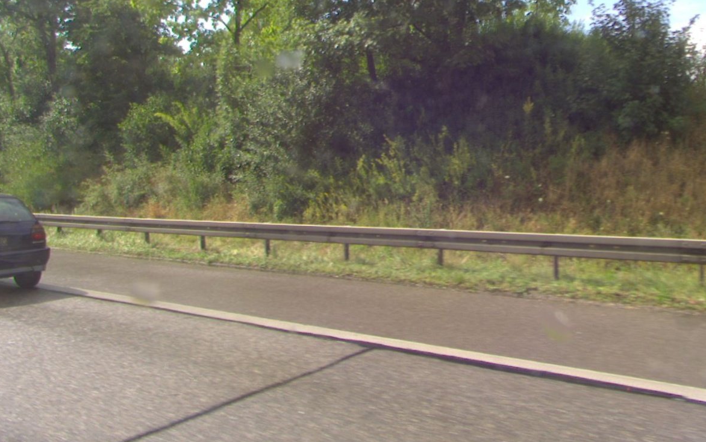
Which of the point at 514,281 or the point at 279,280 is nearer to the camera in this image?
the point at 514,281

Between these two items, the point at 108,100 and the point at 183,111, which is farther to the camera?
the point at 108,100

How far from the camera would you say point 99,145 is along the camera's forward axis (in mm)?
27037

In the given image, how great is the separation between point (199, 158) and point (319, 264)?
9.64 m

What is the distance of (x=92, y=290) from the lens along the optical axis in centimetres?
901

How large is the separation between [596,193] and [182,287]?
8421 millimetres

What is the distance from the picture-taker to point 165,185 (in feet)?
66.3

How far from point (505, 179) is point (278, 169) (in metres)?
6.66

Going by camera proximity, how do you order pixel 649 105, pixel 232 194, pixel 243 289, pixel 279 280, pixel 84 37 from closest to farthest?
pixel 243 289, pixel 279 280, pixel 649 105, pixel 232 194, pixel 84 37

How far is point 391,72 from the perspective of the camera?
18406mm

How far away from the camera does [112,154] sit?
71.0ft

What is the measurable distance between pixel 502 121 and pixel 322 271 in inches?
286

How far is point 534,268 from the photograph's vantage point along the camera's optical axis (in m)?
9.09

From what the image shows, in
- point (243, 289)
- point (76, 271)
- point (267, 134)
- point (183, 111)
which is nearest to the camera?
point (243, 289)

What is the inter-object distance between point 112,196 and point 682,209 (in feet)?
58.3

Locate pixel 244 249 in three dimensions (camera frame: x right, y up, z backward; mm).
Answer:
(-2218, -554, -12812)

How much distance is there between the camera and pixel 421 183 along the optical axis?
47.0 ft

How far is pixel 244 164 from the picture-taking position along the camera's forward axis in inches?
755

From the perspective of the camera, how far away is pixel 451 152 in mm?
15170

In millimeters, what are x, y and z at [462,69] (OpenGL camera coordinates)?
(2811, 3753, -14805)

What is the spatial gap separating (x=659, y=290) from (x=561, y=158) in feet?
20.3

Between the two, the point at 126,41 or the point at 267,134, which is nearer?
the point at 267,134

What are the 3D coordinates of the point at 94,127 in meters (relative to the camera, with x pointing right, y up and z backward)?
(-11.08, 3.96, -27.27)
